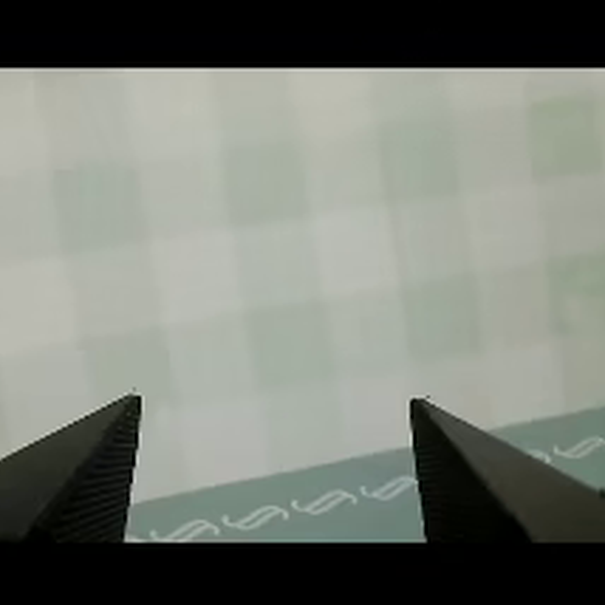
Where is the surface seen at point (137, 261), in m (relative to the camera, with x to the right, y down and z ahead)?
(-0.077, -0.019, 0.313)

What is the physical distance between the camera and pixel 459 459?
0.096 metres

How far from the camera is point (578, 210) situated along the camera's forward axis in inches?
13.79

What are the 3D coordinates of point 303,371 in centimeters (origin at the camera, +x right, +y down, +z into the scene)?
(0.1, 3.3, 32.8)

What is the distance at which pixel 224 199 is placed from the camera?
32.0 cm

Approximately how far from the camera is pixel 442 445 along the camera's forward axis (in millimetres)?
104

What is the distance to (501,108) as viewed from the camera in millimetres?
343

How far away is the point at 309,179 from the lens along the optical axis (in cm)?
32.7

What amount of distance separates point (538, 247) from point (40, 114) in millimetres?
247

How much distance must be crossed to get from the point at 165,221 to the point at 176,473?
118 mm

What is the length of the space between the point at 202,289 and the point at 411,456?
0.432 feet

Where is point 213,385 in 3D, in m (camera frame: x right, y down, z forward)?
(-0.042, 0.040, 0.320)

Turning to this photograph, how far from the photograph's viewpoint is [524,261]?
13.63 inches

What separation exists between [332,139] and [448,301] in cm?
9.7

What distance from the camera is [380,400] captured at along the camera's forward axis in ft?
1.097

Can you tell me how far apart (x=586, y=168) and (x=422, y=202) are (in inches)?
3.48

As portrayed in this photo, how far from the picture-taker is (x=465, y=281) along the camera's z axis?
1.119 feet

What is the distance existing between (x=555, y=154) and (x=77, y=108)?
233 millimetres
